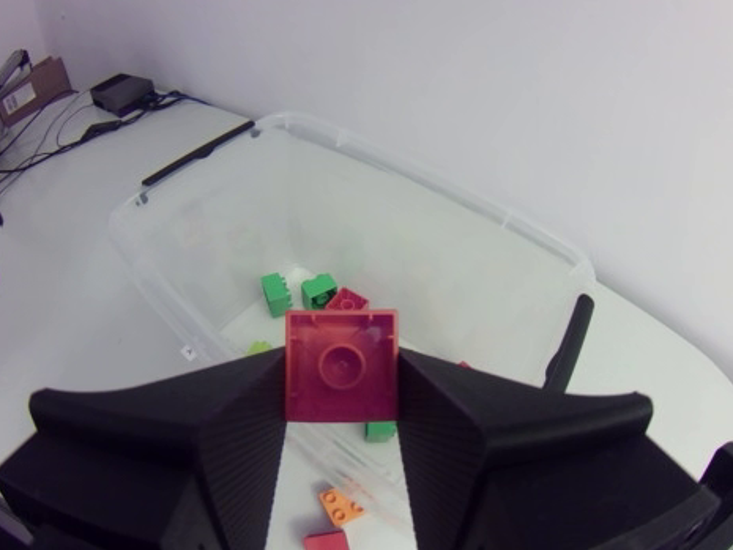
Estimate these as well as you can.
nearest pick (the surface at (x=380, y=139), the surface at (x=334, y=371)) = surface at (x=334, y=371)
farther target (the surface at (x=456, y=345), the red brick at (x=341, y=366)) = surface at (x=456, y=345)
the surface at (x=334, y=371)–the red brick at (x=341, y=366) distance (metres) = 0.002
the surface at (x=357, y=476) depth value (metres) = 0.119
front-most of the surface at (x=331, y=218), the surface at (x=429, y=161) = surface at (x=331, y=218)
the surface at (x=416, y=38) camera distance (metres) = 0.373
straight-line distance the surface at (x=429, y=161) to the surface at (x=380, y=139) (metres) = 0.083
the surface at (x=331, y=218) distance from the surface at (x=456, y=345) (metres) = 0.163
